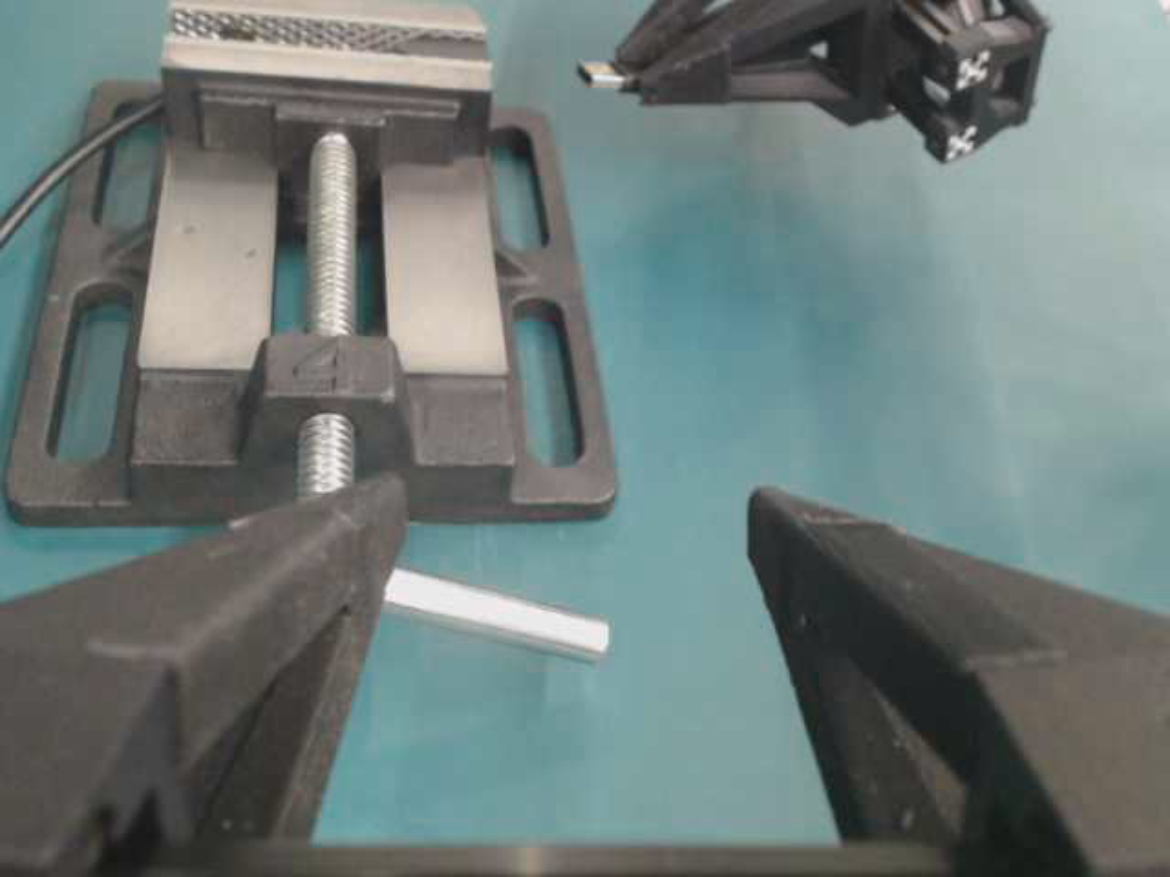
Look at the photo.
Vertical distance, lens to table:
280 millimetres
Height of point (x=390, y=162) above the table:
32 millimetres
